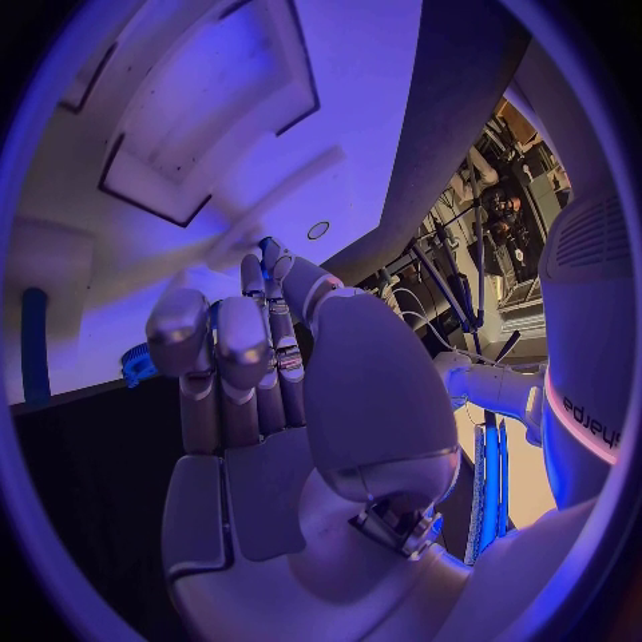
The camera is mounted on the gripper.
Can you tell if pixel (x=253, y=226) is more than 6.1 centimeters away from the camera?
Yep

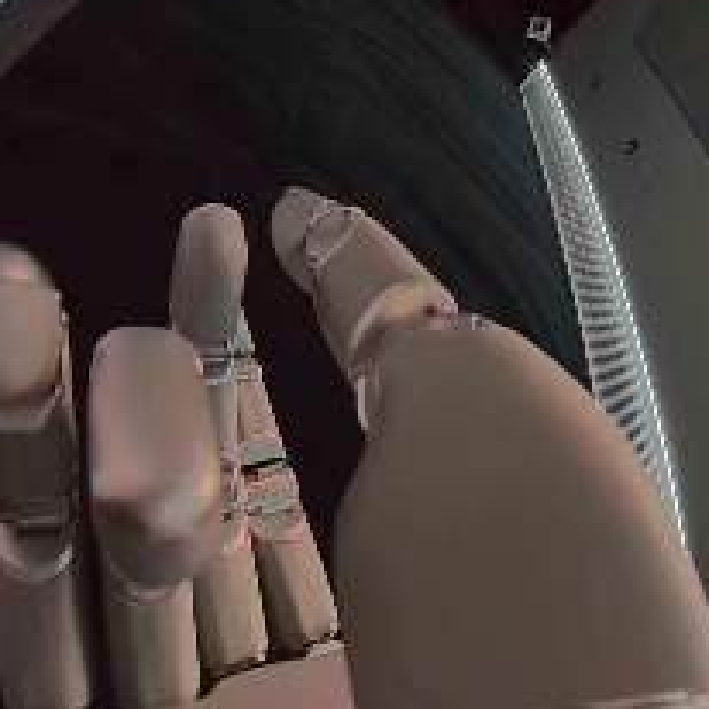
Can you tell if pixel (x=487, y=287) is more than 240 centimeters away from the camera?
Nope

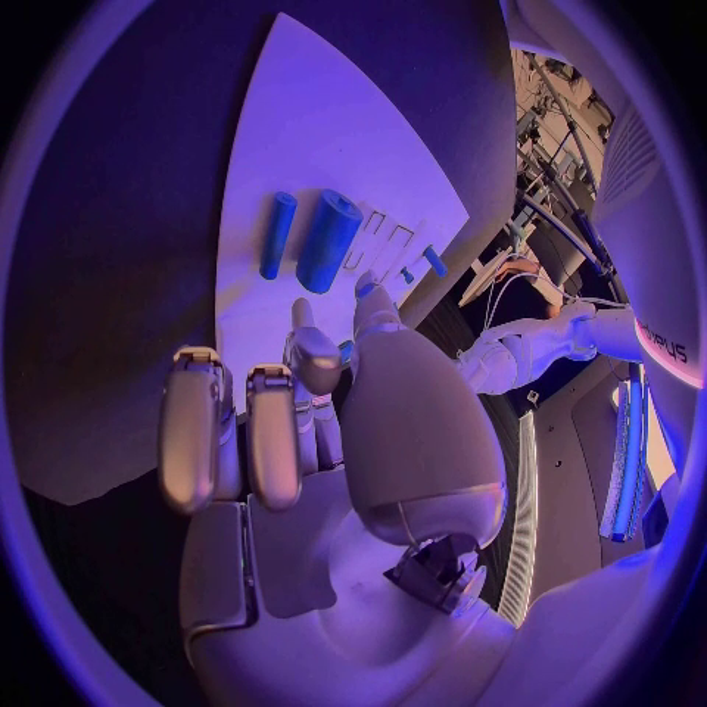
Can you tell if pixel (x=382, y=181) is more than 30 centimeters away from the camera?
Nope

